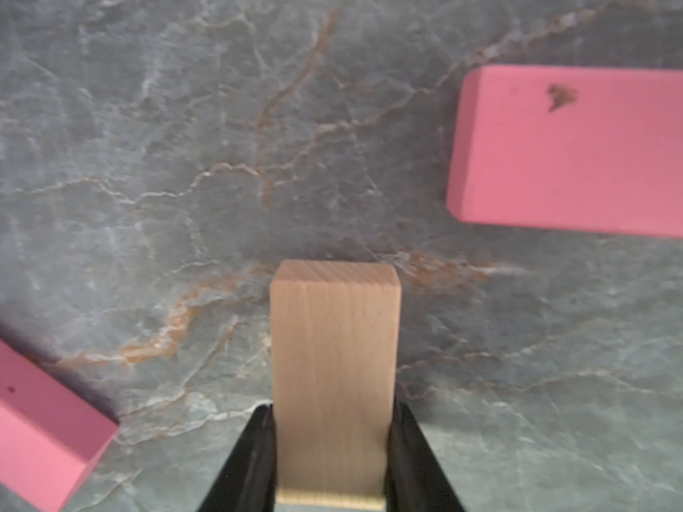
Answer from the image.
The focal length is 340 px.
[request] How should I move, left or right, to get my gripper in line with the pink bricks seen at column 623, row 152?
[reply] Going by the photo, right.
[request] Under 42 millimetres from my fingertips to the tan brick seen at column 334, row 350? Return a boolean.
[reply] true
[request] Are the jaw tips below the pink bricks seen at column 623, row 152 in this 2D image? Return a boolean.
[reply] True.
